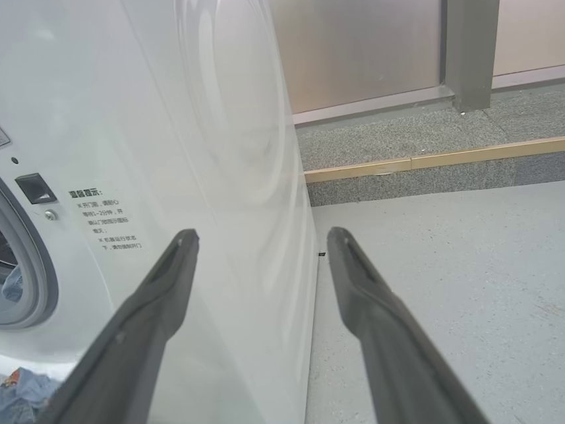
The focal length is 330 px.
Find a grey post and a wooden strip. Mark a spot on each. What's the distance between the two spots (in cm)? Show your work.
Grey post: pixel (465, 49), depth ~ 88.2 cm
Wooden strip: pixel (374, 169), depth ~ 85.8 cm
Gap across the image ~ 42.9 cm
Depth gap = 88.2 - 85.8 = 2.4 cm
Total distance = sqrt(gap across the image**2 + depth gap**2) = sqrt(42.9**2 + 2.4**2) = 43.0 cm
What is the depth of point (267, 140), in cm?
42.1
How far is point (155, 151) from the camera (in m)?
0.195
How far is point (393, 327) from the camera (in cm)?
7.3
